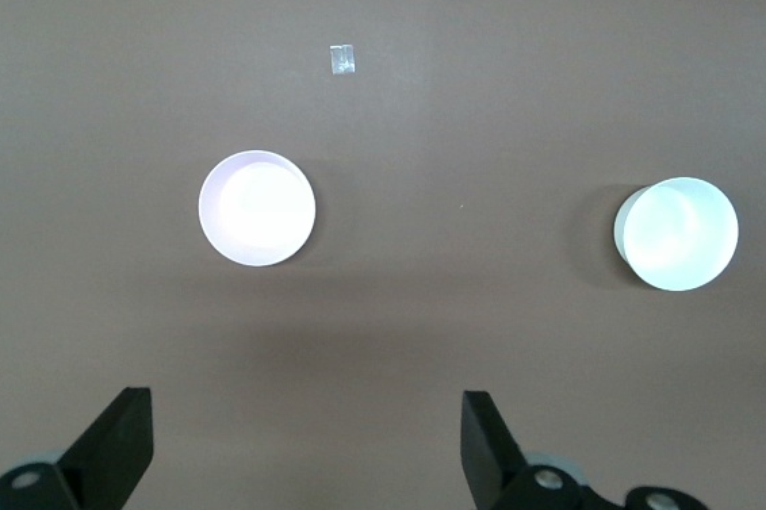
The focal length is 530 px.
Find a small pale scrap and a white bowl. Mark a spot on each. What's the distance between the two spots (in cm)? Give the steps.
Small pale scrap: pixel (343, 53), depth ≈ 54.6 cm
White bowl: pixel (255, 195), depth ≈ 55.9 cm
Offset in the image plane ≈ 17.5 cm
Depth offset = 55.9 − 54.6 = 1.3 cm
Distance = √(offset in the image plane² + depth offset²) = √(17.5² + 1.3²) = 17.5 cm
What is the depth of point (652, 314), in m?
0.582
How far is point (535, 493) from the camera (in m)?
0.099
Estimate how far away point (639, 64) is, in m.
0.549
